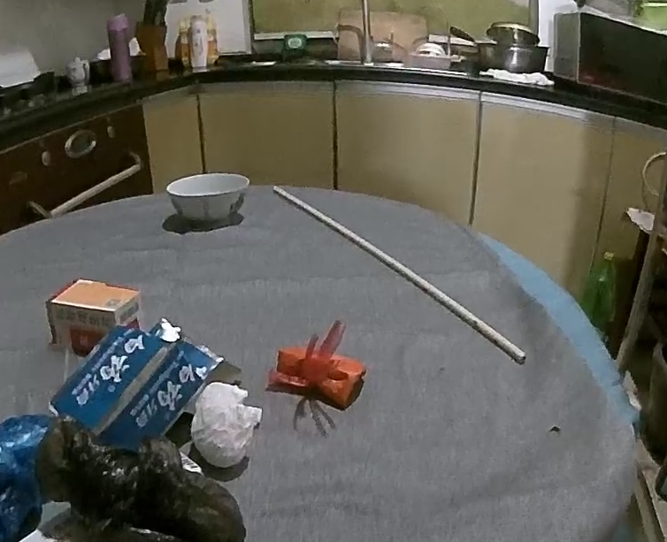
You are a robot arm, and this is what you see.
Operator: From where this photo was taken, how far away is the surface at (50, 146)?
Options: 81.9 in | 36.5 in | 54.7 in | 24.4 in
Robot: 36.5 in
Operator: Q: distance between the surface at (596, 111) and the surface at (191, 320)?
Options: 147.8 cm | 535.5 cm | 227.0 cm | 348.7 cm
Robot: 147.8 cm
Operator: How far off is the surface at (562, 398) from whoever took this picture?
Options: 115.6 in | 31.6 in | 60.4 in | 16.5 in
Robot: 16.5 in
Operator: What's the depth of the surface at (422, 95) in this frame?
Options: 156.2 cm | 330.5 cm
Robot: 156.2 cm
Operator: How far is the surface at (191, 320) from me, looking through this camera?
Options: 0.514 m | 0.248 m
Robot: 0.514 m
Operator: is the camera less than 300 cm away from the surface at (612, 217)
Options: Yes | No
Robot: Yes
